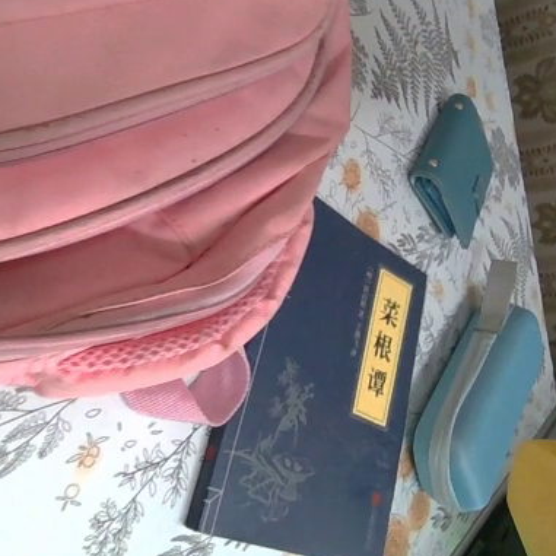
Measure the sideways offset of the dark blue book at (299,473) from the jaws. I need it in cm.
Taken left-right from the claw, the dark blue book is located 4.2 centimeters to the right.

How far in front of the tool tip does the teal pencil case at (464,435) sit along the tool axis, ignoring sideways offset (cm)?
Along the tool axis, the teal pencil case at (464,435) sits beyond the tool tip by 21.5 centimeters.

Side offset from my fingertips to the bag at (43,136) (cm)?
Compared with the fingertips, the bag at (43,136) sits off to the side by 5.0 centimeters to the left.

Left/right offset of the teal pencil case at (464,435) with respect to the end effector (cm)?
The sideways correction needed to align the end effector with the teal pencil case at (464,435) is 16.1 centimeters to the right.

